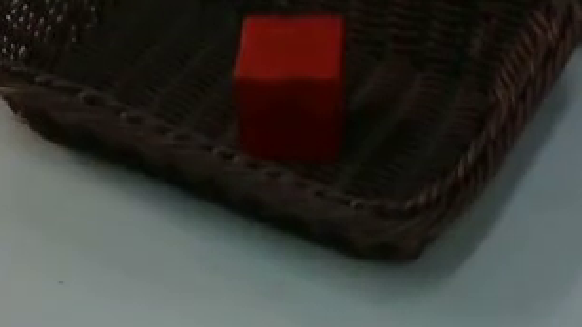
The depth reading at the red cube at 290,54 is 540 mm.
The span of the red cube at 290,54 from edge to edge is 49 mm.
